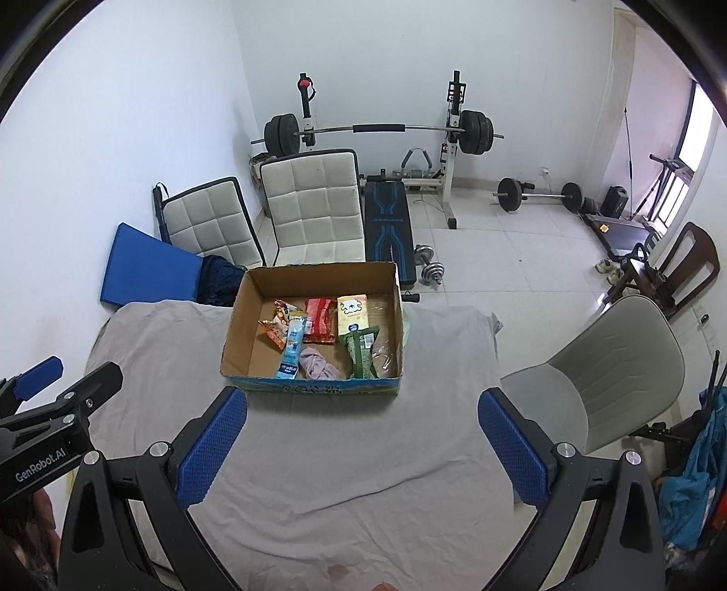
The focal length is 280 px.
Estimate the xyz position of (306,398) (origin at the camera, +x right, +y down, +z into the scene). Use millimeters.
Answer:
(-108, 174, 516)

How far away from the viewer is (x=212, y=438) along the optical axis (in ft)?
0.26

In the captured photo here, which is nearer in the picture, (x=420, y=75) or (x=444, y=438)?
(x=444, y=438)

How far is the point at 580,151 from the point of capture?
161.1cm

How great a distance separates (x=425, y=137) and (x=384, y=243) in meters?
0.95

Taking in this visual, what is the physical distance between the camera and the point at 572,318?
135.1cm

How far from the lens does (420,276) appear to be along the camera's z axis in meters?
1.58

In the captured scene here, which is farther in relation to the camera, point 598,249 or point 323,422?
point 598,249

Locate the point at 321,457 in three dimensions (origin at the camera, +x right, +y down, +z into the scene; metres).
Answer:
(-0.073, 0.267, 0.448)

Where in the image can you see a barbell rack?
(379, 128)

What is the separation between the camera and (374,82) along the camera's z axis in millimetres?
1437

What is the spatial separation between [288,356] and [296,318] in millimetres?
81

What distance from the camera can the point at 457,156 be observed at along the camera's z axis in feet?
6.21

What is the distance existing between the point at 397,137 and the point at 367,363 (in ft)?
6.03

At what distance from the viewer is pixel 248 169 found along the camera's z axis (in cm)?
169.6

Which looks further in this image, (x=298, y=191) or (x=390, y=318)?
(x=298, y=191)

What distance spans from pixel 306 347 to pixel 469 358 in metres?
0.34

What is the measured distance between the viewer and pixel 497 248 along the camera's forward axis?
1.70 meters

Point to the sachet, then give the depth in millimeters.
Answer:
(291, 348), 547 millimeters

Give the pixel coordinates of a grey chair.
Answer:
[605,373]
